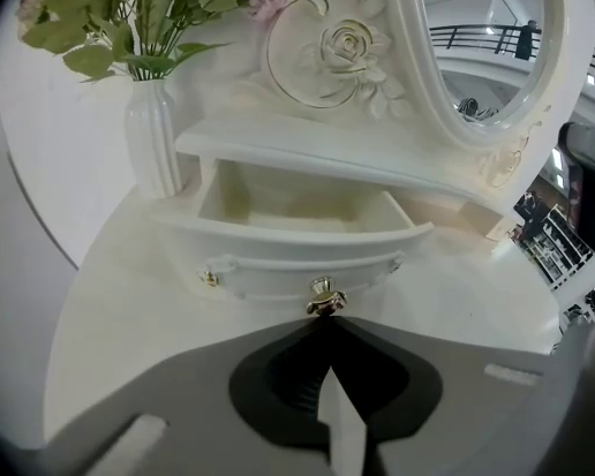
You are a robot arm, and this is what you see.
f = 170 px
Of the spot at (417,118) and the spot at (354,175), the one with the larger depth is the spot at (417,118).
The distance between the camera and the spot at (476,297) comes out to 148 mm.
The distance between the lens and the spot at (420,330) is 118 mm.
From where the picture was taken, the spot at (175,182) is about 177 mm away.
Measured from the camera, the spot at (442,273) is 170 mm away.
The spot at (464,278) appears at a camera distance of 170 mm.
